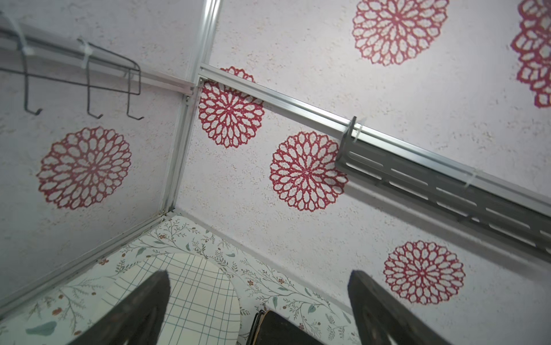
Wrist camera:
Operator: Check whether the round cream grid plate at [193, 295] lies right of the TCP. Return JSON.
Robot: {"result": false}
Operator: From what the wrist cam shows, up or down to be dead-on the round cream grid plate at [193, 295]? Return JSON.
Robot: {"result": "down"}
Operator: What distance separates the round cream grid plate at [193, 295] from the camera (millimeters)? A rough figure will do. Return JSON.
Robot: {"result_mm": 405}
